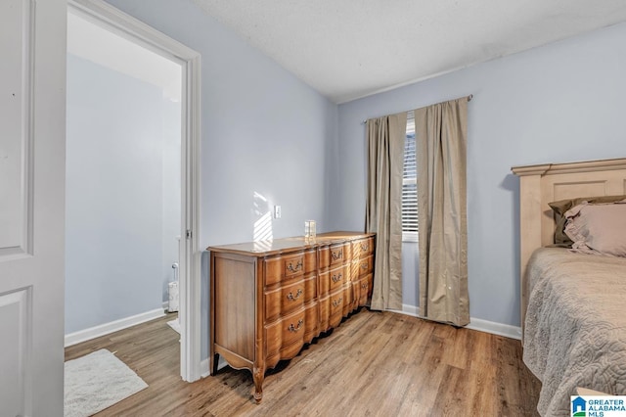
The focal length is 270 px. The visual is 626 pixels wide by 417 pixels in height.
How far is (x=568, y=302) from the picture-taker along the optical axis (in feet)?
3.11

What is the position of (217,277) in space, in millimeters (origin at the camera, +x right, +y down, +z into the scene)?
(-673, 486, 1883)

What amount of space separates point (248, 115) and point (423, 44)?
1.62 meters

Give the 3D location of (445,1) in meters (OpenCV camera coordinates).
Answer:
(0.90, -1.41, 1.82)

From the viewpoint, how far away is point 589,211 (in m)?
1.79

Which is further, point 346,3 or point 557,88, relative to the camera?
point 557,88

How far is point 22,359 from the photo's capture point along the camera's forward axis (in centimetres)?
102

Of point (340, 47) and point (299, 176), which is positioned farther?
point (299, 176)

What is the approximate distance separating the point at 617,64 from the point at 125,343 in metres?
4.60

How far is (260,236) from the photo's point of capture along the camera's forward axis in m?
2.37

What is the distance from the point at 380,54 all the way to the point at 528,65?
1.30m

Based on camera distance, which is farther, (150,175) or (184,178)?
(150,175)

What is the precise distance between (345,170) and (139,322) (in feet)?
9.33

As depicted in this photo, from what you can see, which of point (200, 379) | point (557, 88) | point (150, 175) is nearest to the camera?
point (200, 379)

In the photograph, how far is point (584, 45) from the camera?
85.7 inches

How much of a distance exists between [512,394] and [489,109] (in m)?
2.31

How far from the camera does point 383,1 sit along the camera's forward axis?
6.00 ft

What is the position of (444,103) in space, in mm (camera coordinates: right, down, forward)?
(1322, -1056, 2682)

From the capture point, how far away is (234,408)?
1.53 m

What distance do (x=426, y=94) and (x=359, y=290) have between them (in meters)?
2.20

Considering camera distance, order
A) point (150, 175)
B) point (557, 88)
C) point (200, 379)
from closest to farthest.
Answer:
1. point (200, 379)
2. point (557, 88)
3. point (150, 175)

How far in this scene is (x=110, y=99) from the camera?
2.60 m

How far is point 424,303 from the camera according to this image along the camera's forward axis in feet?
8.98
